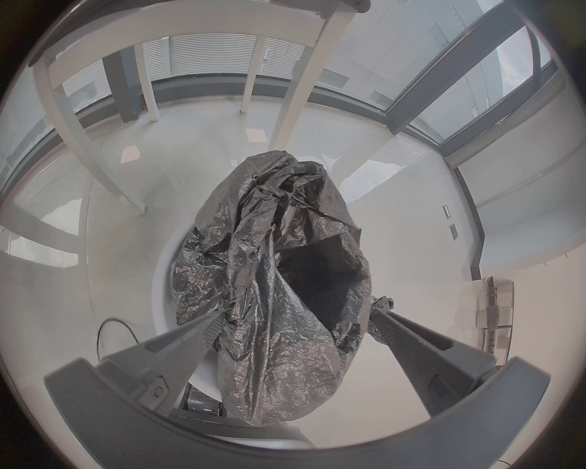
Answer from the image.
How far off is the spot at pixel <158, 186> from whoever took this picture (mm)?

333 millimeters.

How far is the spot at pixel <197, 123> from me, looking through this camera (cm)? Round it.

42 centimeters.

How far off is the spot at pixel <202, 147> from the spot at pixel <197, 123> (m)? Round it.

0.12 meters.

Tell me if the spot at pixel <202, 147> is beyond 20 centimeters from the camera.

Yes.

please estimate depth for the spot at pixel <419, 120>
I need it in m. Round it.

1.02 meters.

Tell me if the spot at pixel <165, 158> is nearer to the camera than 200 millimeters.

No.

